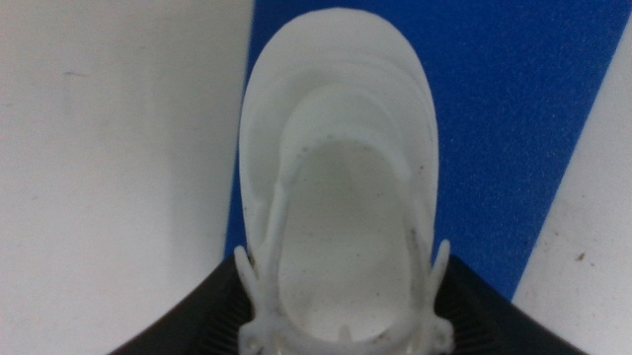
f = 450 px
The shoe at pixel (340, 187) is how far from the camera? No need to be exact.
roughly 13 centimeters
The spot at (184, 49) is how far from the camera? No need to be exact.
roughly 13 centimeters
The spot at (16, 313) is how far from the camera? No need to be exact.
roughly 17 centimeters
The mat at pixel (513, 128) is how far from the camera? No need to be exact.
roughly 13 centimeters
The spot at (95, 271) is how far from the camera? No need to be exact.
roughly 16 centimeters
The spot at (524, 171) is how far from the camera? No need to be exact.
roughly 13 centimeters
